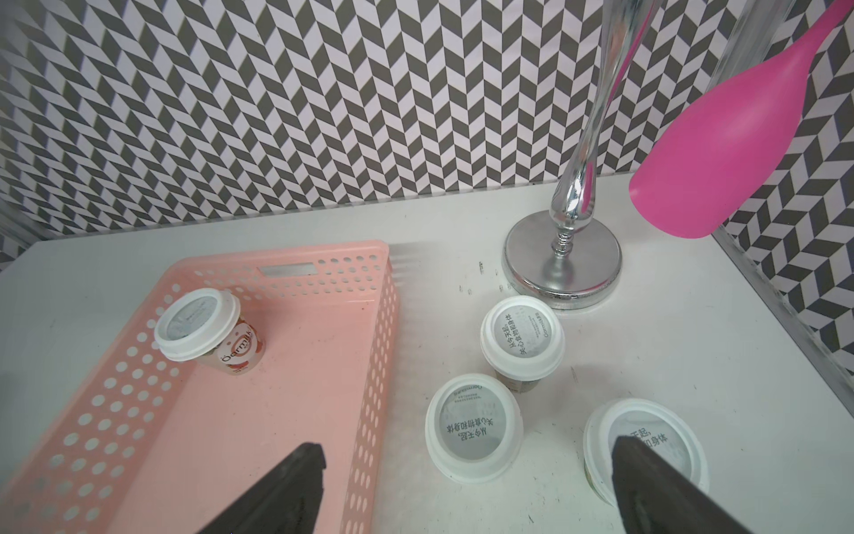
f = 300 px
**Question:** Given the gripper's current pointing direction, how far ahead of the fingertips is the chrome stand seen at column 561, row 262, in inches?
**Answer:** 11 in

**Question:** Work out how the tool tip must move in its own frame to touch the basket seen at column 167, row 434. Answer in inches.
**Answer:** left 11 in; down 7 in; forward 5 in

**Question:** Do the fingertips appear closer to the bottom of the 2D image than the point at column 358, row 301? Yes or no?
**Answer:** yes

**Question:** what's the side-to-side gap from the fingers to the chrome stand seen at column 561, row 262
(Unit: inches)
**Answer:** right 5 in

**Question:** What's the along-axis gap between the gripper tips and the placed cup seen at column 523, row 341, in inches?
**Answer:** 6 in

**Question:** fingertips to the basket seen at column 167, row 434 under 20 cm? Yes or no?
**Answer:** no

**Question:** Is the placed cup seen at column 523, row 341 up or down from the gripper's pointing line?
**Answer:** down

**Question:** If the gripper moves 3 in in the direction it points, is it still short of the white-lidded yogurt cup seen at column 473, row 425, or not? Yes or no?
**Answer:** yes

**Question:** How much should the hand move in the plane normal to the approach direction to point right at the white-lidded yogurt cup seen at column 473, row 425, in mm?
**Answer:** right 16 mm; down 105 mm

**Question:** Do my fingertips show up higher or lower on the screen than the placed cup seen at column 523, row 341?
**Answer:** lower

